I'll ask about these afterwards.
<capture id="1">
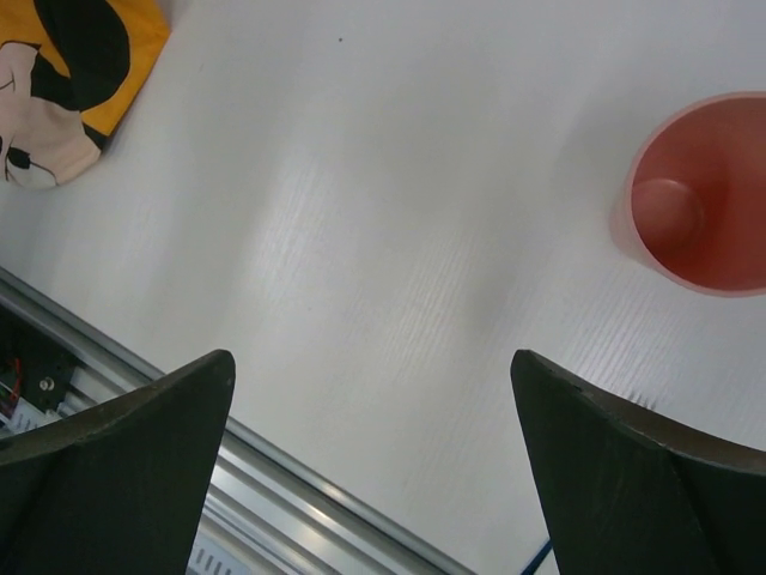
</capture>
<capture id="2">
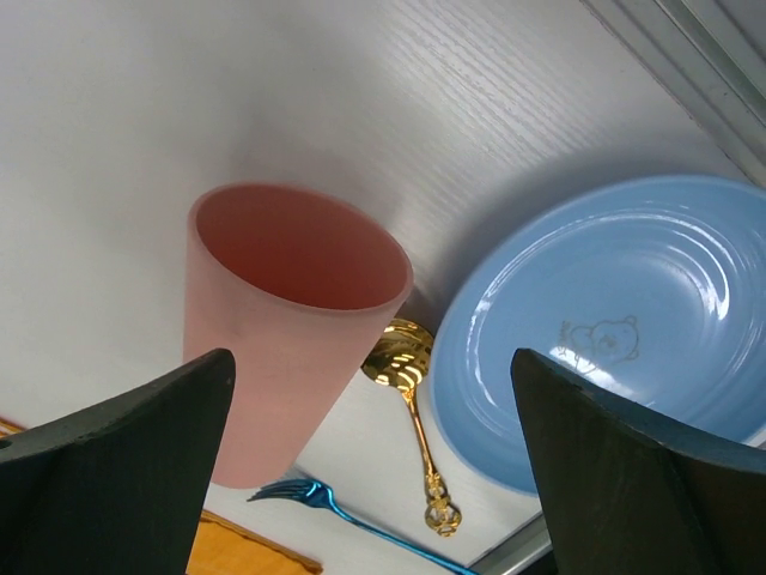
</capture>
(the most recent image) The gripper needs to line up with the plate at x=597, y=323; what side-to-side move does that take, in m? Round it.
right 0.12
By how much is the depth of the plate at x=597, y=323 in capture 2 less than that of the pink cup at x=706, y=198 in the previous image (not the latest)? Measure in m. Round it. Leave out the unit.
0.05
